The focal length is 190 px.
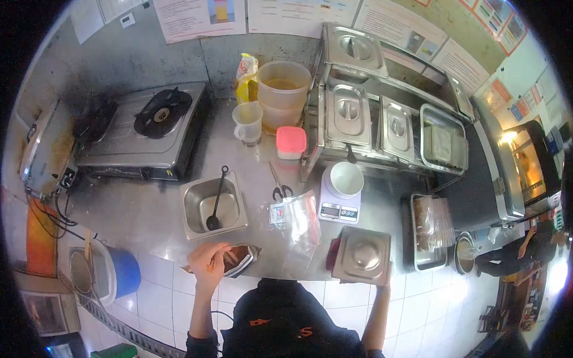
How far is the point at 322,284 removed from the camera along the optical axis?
119.8 cm

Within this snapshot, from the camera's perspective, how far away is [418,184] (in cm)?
60.1

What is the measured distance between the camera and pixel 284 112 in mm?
610

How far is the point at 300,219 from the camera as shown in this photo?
22.09 inches

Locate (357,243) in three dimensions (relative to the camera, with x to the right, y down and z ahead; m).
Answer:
(0.212, 0.193, 0.514)

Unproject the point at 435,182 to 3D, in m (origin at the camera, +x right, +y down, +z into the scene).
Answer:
(0.590, 0.004, 0.571)

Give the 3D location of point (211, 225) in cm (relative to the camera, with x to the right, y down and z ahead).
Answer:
(-22.4, 13.6, 51.7)

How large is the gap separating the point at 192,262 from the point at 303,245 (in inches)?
13.45

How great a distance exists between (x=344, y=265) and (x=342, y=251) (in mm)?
43

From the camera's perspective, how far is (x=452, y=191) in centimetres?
53.7

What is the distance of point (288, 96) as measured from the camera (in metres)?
0.591

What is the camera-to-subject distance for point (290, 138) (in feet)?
1.953

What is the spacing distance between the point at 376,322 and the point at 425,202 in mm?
467

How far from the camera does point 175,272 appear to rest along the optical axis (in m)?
1.075

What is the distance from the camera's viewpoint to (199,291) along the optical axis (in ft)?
0.949

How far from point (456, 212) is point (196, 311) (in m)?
0.918

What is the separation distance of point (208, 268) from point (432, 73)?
0.852 metres
